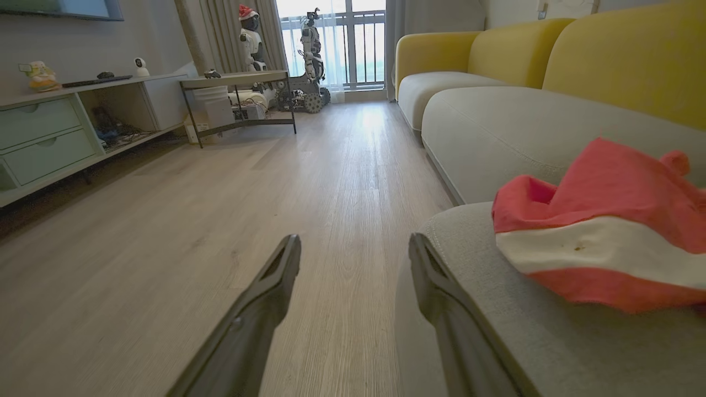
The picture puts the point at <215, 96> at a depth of 2.11 metres.
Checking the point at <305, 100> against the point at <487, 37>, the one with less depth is the point at <487, 37>.
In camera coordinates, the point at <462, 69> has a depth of 2.47 metres.
